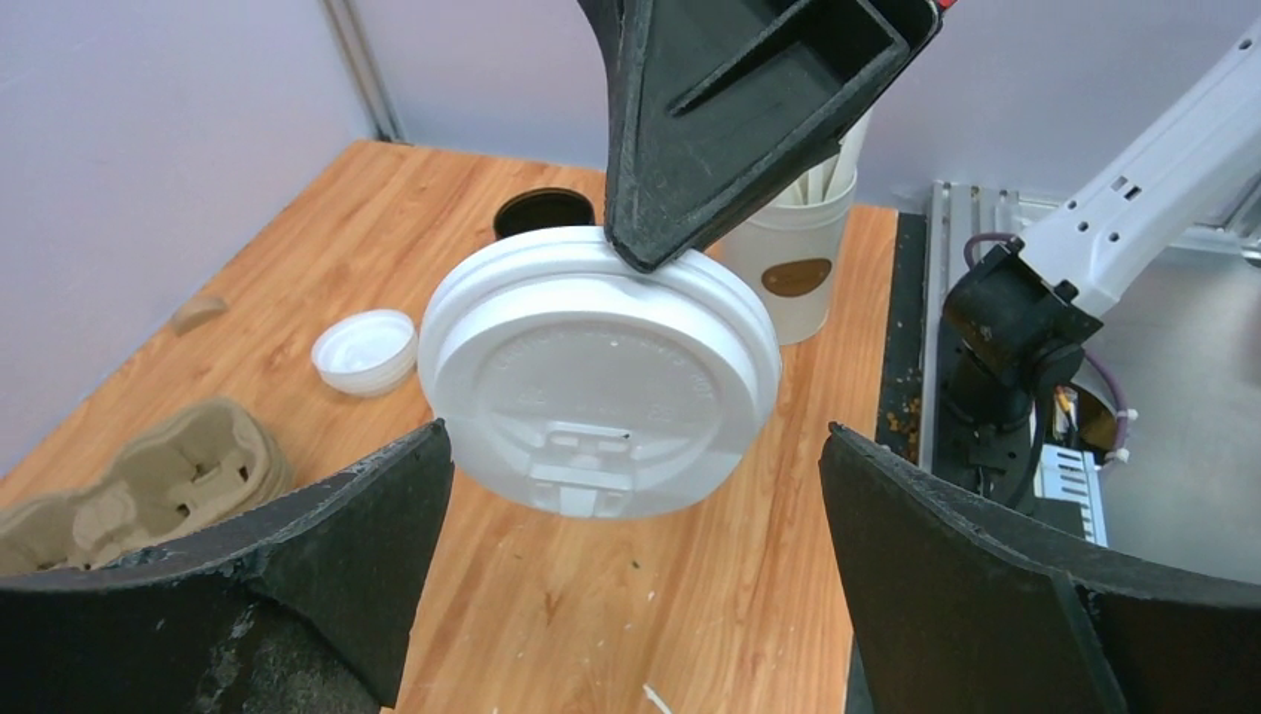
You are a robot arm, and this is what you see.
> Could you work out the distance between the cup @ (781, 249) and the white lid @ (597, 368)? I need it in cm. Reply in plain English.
As the crow flies, the cup @ (781, 249) to the white lid @ (597, 368) is 39.9 cm.
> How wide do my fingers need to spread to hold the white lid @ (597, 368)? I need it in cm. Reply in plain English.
The true width of the white lid @ (597, 368) is 7.8 cm.
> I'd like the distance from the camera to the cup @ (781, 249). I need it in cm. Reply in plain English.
The depth of the cup @ (781, 249) is 50.4 cm.
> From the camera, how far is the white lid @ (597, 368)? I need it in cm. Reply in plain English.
The white lid @ (597, 368) is at a depth of 13.4 cm.
